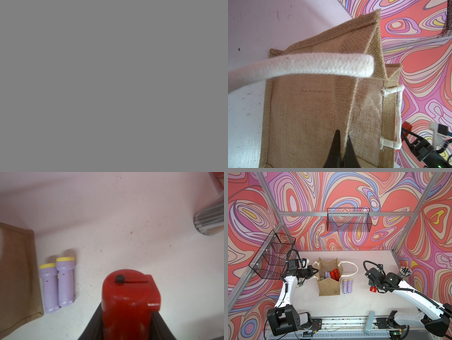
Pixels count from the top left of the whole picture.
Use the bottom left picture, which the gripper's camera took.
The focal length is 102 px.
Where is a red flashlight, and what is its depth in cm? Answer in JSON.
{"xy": [126, 293], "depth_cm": 6.5}
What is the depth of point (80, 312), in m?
0.289
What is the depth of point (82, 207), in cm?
34.9
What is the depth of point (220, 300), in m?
0.290
